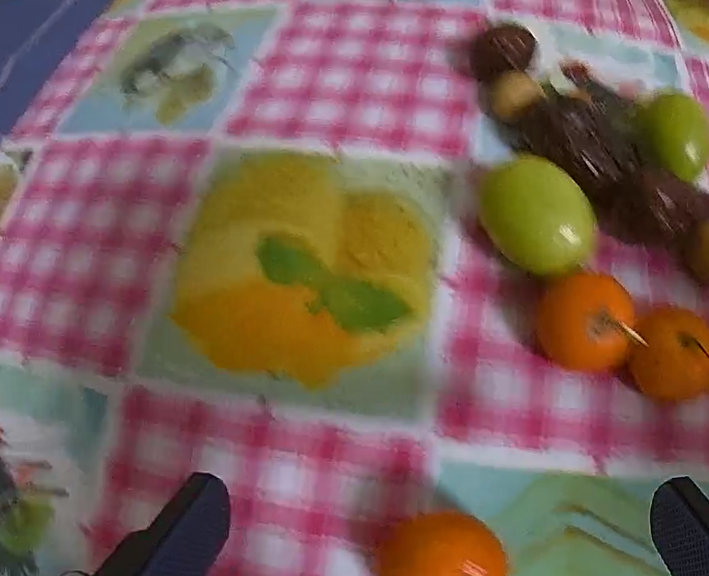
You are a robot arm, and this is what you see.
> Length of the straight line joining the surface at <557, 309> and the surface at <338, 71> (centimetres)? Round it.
Roughly 18 centimetres in a straight line.
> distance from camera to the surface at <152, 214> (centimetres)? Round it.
23 centimetres, roughly.
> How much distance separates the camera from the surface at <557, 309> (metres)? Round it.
Roughly 0.16 metres.
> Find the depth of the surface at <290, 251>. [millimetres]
Roughly 209 millimetres.
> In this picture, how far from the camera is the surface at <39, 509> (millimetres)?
Maybe 168 millimetres.
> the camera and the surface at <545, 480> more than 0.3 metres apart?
no
